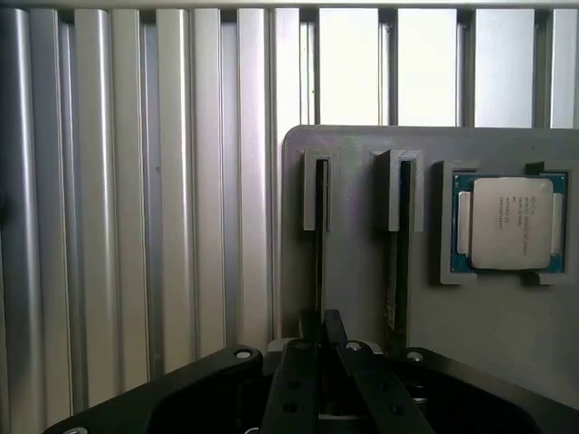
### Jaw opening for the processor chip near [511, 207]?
roughly 3.7 centimeters

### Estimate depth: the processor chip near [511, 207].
The camera is 15.9 centimeters from the processor chip near [511, 207].

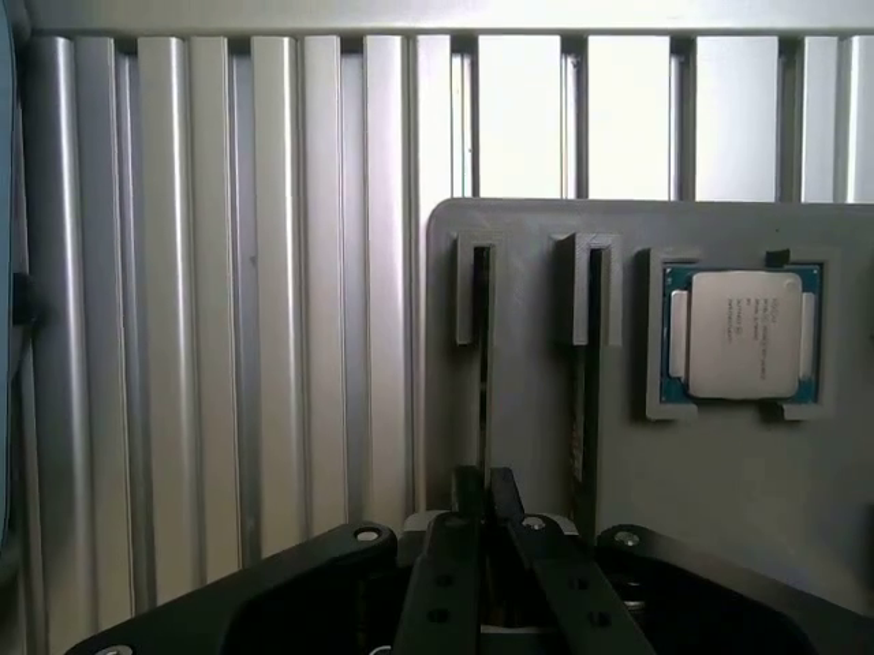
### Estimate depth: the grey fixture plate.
The camera is 19.0 centimeters from the grey fixture plate.

